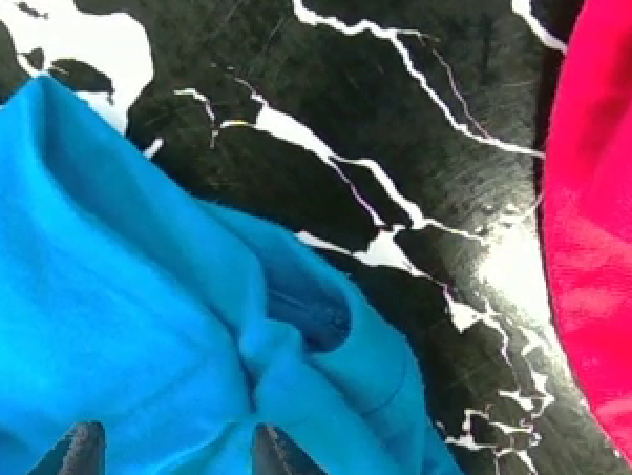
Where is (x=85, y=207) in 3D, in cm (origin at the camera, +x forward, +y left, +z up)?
(16.3, 4.6, 0.6)

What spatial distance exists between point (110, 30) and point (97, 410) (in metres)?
0.08

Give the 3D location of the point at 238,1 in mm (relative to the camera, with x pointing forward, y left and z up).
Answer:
(167, 16, 46)

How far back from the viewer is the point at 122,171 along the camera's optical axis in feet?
0.55

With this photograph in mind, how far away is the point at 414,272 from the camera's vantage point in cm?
17.3

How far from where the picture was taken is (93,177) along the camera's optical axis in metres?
0.17

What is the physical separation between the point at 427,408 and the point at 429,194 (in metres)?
0.04

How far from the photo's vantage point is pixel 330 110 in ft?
0.55

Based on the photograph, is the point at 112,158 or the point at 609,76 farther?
the point at 112,158

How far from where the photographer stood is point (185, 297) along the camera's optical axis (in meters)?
0.16

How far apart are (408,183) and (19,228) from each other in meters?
0.08

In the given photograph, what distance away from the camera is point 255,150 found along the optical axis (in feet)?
0.56

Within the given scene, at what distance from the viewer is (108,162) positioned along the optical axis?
0.17 metres

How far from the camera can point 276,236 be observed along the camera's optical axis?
16.8 centimetres

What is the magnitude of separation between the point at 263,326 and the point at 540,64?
70mm

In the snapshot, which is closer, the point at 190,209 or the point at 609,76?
the point at 609,76

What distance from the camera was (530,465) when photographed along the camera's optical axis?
177mm

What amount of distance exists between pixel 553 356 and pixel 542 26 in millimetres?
63

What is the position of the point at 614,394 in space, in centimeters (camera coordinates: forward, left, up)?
(16.1, -5.5, -3.0)

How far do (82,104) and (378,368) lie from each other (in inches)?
3.14
